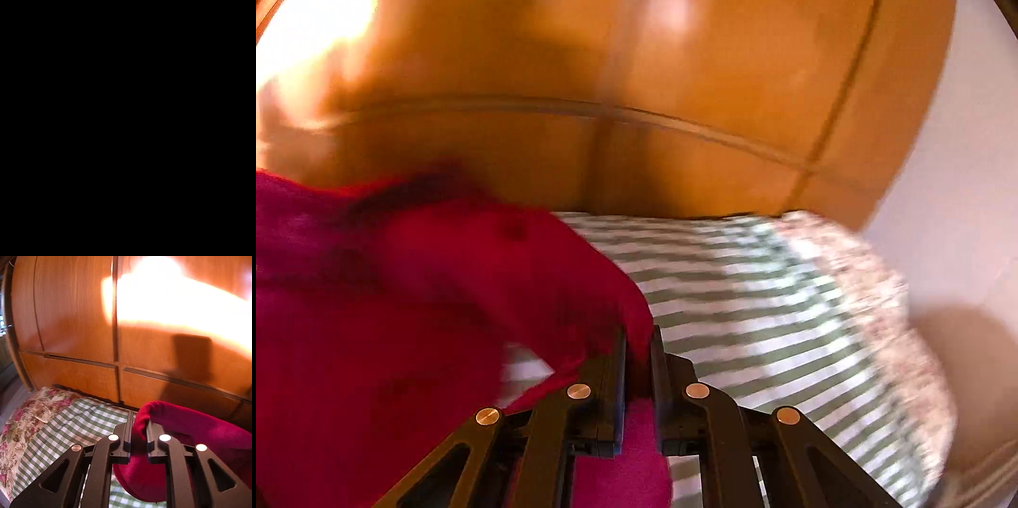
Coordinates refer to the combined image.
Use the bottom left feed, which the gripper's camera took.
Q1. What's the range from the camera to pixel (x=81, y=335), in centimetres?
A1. ~33.5 centimetres

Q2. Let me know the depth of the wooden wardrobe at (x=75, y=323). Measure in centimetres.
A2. ~31.8 centimetres

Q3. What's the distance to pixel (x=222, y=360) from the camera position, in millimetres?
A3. ~211 millimetres

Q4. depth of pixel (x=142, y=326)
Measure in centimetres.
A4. ~25.5 centimetres

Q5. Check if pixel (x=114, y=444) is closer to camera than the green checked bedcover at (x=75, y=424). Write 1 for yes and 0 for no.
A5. 1

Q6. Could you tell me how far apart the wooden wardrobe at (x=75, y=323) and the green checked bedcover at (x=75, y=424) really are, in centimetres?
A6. ~29.9 centimetres

